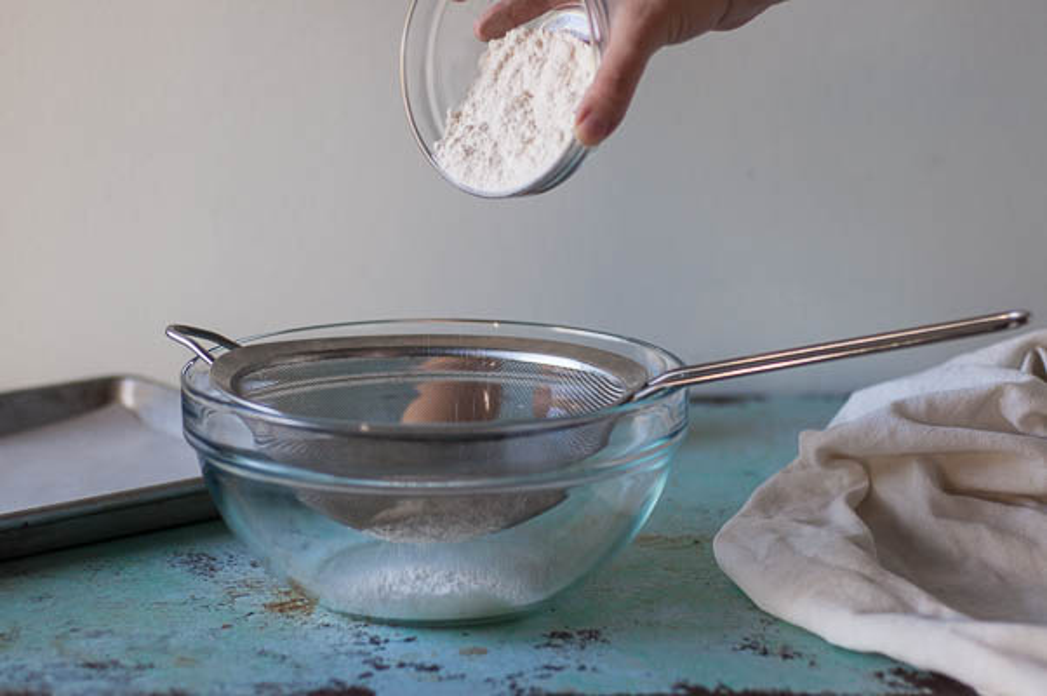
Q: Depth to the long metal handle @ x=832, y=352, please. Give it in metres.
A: Looks like 0.676 m.
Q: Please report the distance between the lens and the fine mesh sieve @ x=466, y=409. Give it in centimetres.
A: 81.8 cm from the camera.
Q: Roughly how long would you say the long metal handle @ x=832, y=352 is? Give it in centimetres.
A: Looks like 15.9 cm.
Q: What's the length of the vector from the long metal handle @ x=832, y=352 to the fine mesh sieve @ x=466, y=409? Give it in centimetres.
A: About 20.9 cm apart.
